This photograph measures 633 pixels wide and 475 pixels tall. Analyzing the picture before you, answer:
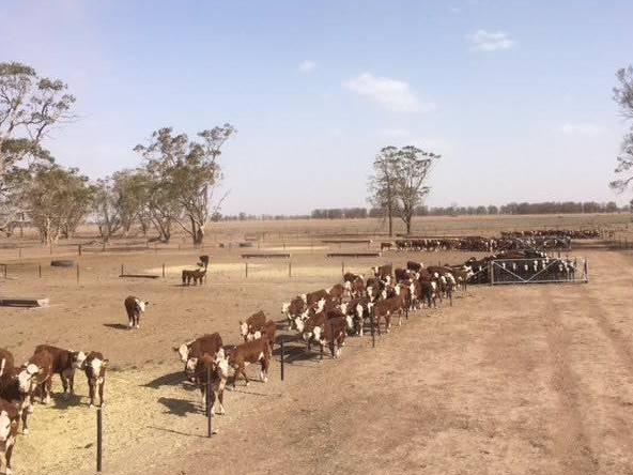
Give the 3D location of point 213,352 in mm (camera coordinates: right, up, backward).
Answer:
(-2430, -2707, -13046)

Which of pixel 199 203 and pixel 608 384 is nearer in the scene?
pixel 608 384

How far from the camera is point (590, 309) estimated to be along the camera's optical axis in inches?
828

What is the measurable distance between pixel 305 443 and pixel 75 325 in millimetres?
12529

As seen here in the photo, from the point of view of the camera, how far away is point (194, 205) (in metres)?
65.8

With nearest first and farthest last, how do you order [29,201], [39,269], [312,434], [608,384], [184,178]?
[312,434], [608,384], [39,269], [29,201], [184,178]

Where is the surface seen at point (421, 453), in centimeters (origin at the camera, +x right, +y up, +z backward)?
(171, -351, -908)

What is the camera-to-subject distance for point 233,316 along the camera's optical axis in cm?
2066

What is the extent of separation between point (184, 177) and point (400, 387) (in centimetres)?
5513

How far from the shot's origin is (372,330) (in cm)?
1671

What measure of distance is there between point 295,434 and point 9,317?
50.7 ft

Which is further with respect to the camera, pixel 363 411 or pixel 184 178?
pixel 184 178

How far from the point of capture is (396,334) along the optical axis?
18.1 metres

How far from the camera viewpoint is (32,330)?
60.9 feet

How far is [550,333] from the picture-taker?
56.8ft

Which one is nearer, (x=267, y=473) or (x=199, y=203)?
(x=267, y=473)

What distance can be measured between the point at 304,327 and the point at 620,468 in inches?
354

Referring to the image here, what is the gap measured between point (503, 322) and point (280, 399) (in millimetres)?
10264

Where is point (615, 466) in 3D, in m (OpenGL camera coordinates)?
(4.47, -3.44, -8.42)

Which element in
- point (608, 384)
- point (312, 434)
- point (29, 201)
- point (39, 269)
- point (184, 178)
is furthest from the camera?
point (184, 178)

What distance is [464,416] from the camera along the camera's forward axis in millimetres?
10570

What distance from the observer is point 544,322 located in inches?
745

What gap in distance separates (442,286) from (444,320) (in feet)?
15.2
